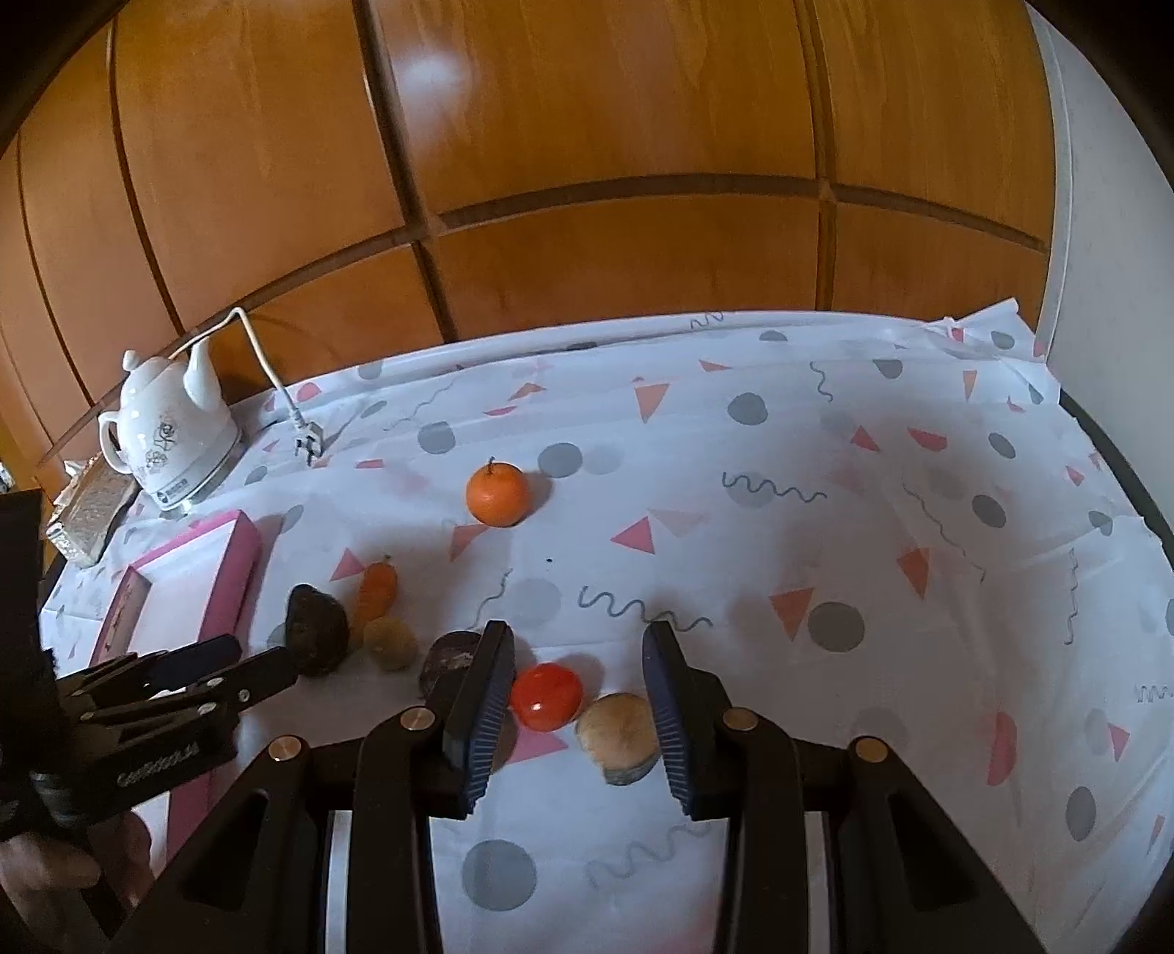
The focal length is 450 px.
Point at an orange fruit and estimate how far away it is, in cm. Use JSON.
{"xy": [495, 494], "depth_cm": 25.9}
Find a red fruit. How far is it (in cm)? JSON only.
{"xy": [548, 693], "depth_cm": 17.3}
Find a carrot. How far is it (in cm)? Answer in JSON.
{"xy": [381, 581], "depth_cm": 23.6}
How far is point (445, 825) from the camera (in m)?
0.15
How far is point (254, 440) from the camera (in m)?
0.44
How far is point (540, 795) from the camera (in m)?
0.16
